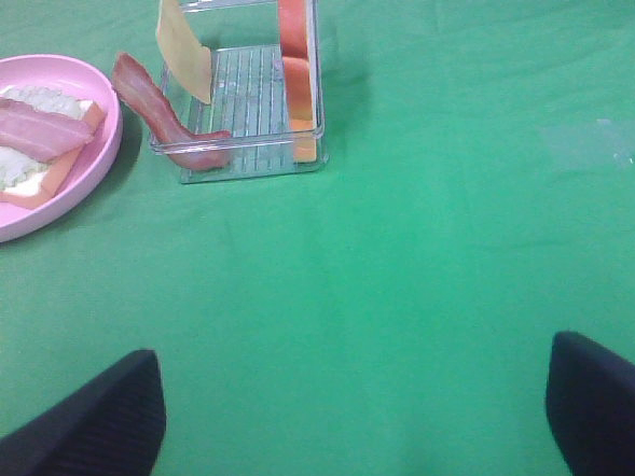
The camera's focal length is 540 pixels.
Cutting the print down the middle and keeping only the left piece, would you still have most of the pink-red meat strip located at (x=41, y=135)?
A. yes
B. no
A.
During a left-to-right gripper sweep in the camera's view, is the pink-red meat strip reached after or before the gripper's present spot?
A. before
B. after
A.
